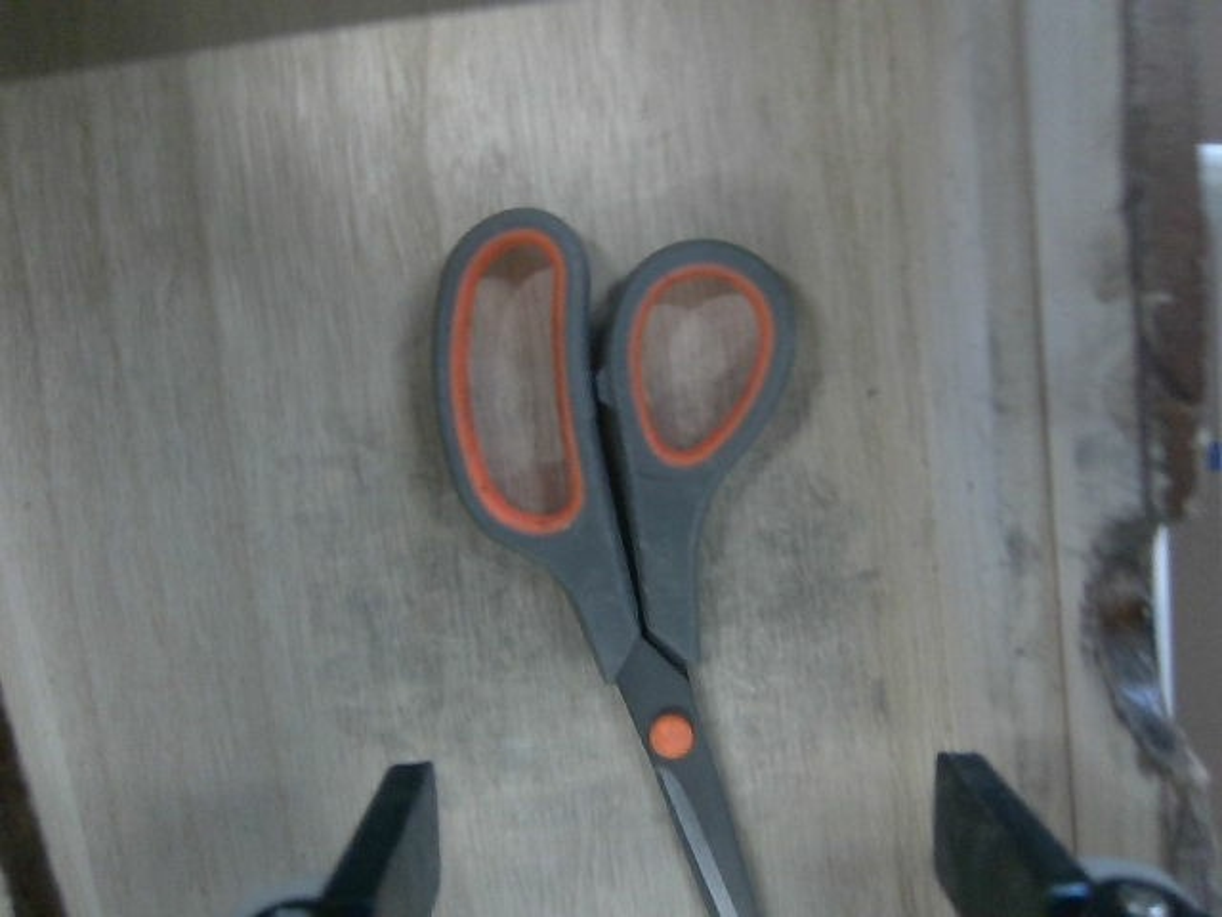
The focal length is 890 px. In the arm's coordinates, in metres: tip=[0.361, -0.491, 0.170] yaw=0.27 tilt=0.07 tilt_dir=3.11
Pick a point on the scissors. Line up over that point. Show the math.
Scissors: at (617, 535)
Where the gripper would land: (681, 700)
Gap right in the image ≈ -0.013 m
Gap up in the image ≈ 0.039 m
Image right, in the arm's axes = (cos(yaw), sin(yaw)) = (cos(0.27), sin(0.27)) = (0.964, 0.267)
Image up, in the arm's axes = (-sin(yaw), cos(yaw)) = (-0.267, 0.964)
Move = gap right × image right + gap up × image up = -0.013 × (0.964, 0.267) + 0.039 × (-0.267, 0.964) = (-0.023, 0.034) m
Goal = tip + move = (0.361, -0.491) + (-0.023, 0.034) = (0.338, -0.457) m
Distance to move = √((-0.023)² + 0.034²) = 0.041 m
Lined up before the move (within 0.02 m)? 0.041 ≥ 0.02, so no
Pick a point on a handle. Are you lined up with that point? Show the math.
Handle: at (569, 535)
Where the gripper would land: (681, 700)
Gap right in the image ≈ -0.023 m
Gap up in the image ≈ 0.040 m
Image right, in the arm's axes = (cos(yaw), sin(yaw)) = (cos(0.27), sin(0.27)) = (0.964, 0.267)
Image up, in the arm's axes = (-sin(yaw), cos(yaw)) = (-0.267, 0.964)
Move = gap right × image right + gap up × image up = -0.023 × (0.964, 0.267) + 0.040 × (-0.267, 0.964) = (-0.033, 0.032) m
Goal = tip + move = (0.361, -0.491) + (-0.033, 0.032) = (0.328, -0.459) m
Distance to move = √((-0.033)² + 0.032²) = 0.046 m
Lined up (within 0.02 m)? 0.046 ≥ 0.02, so no
